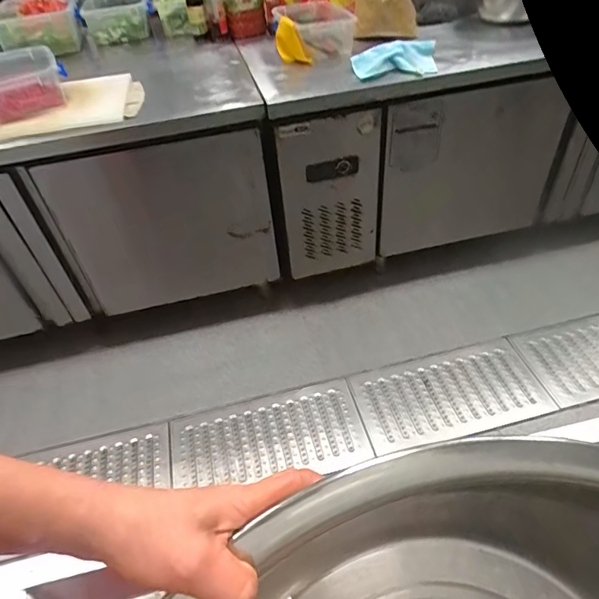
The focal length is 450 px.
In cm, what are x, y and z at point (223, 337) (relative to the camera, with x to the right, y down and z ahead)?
(-30.4, 15.4, 181.3)

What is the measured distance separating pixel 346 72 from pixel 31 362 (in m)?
1.533

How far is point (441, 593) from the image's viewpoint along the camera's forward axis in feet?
1.329

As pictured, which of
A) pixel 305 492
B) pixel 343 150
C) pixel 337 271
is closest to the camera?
pixel 305 492

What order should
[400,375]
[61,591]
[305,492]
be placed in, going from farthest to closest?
[400,375] → [61,591] → [305,492]

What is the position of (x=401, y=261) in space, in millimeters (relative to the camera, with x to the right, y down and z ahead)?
(408, -150, 1799)

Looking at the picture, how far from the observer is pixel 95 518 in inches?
9.28

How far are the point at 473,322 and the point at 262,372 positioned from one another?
0.812 meters

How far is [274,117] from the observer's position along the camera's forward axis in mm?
1245

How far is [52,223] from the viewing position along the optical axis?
4.550 ft

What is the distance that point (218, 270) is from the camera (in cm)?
168.5

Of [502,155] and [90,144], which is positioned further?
[502,155]

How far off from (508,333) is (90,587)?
5.196 feet

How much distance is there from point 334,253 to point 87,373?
3.567 ft

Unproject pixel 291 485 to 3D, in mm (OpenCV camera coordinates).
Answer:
(-5, 106, 257)

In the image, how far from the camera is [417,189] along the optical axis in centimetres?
153.2

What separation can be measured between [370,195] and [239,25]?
82.6cm

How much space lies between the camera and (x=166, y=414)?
1.492 metres

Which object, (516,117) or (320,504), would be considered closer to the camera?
(320,504)

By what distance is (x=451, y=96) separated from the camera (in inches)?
51.39

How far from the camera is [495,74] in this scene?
1.307m

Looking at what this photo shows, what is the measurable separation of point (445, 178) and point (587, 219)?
564 millimetres
